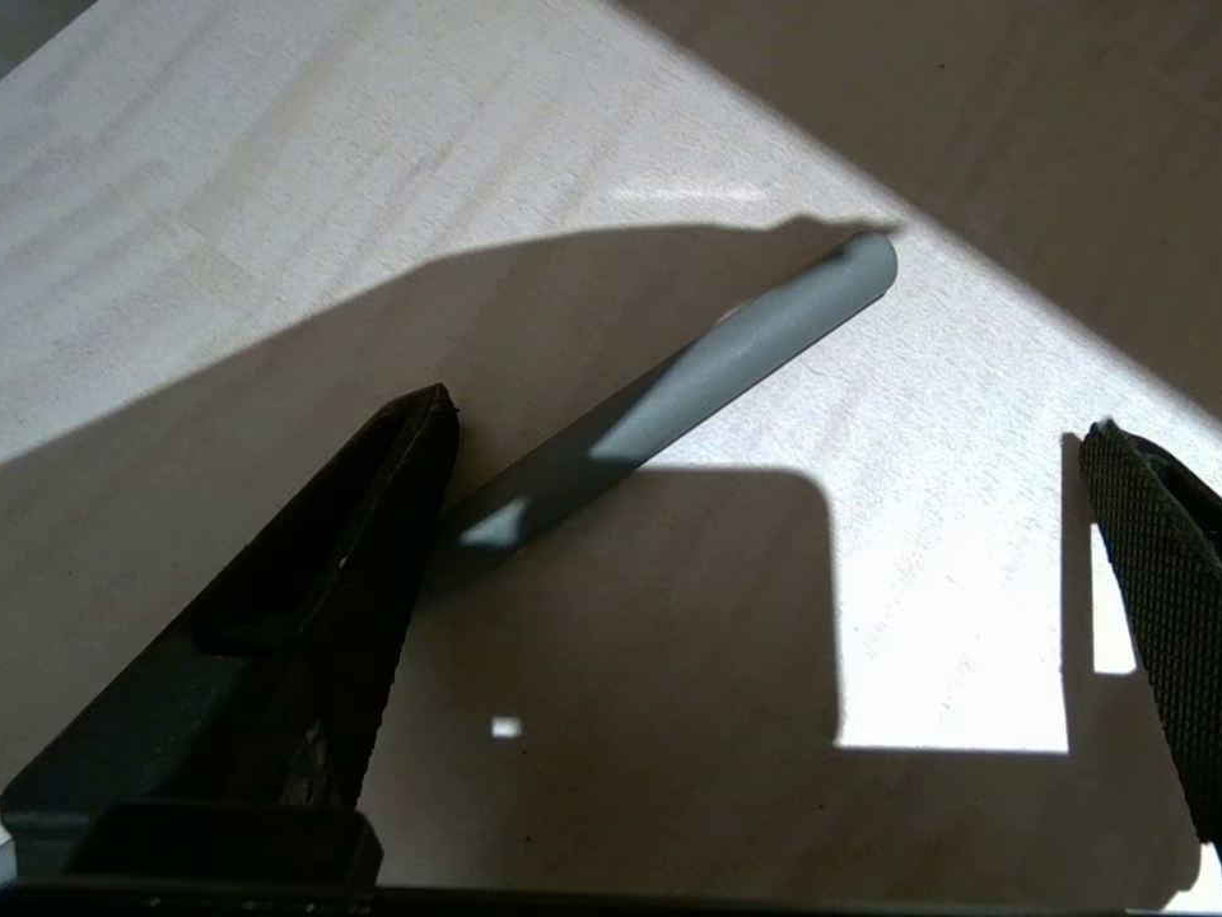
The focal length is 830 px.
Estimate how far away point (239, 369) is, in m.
0.132
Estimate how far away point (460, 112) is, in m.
0.143
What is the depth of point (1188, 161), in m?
0.145
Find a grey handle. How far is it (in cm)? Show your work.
Position in the image: (700, 369)
Opposite edges: (636, 380), (677, 440)
Span in the image = √((677 − 636)² + (440 − 380)²) = 73 px
Real span ≈ 1.1 cm
Distance = focal length × real span / span in the image = 830 × 1.1 / 73 = 12.5 cm
